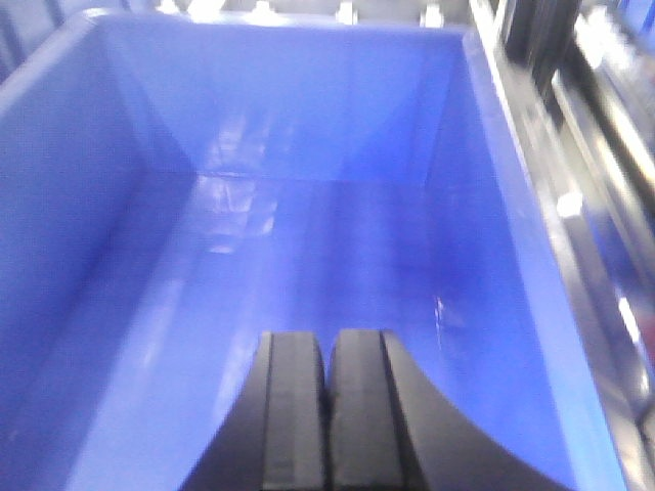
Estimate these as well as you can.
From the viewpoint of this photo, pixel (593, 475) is 0.178 m away.
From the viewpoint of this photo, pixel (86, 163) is 0.440 m away.
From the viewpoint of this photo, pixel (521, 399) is 0.235 m away.
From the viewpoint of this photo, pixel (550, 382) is 0.206 m away.
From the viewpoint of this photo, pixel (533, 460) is 0.218 m away.
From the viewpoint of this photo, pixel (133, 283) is 0.447 m away.
